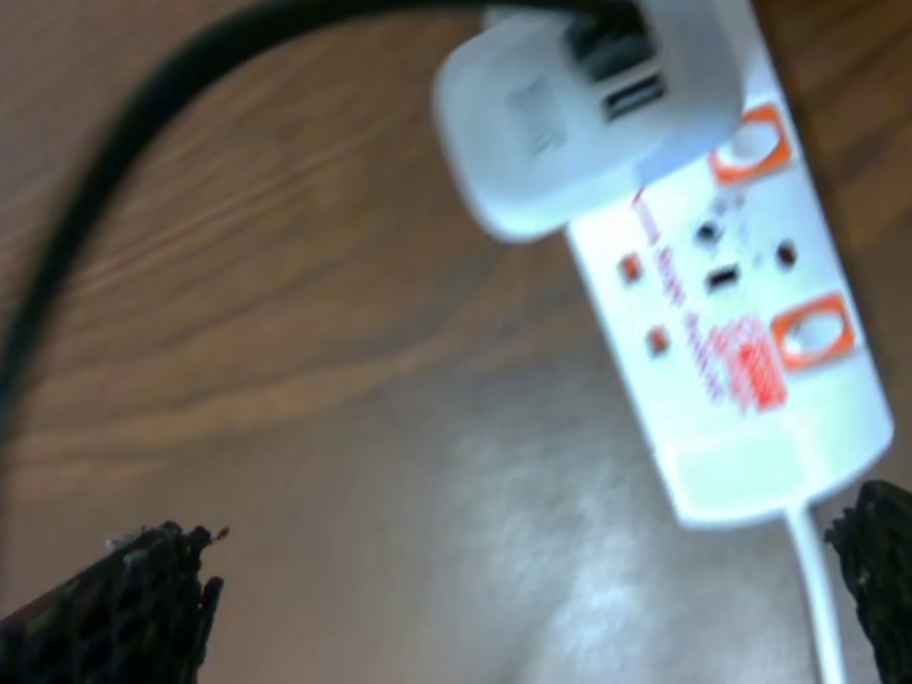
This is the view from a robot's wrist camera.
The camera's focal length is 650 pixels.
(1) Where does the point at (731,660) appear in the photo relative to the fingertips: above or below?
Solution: below
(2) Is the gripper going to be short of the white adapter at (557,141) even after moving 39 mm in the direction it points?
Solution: yes
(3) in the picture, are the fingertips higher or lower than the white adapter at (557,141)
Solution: lower
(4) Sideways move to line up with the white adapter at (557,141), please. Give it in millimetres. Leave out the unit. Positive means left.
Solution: -14
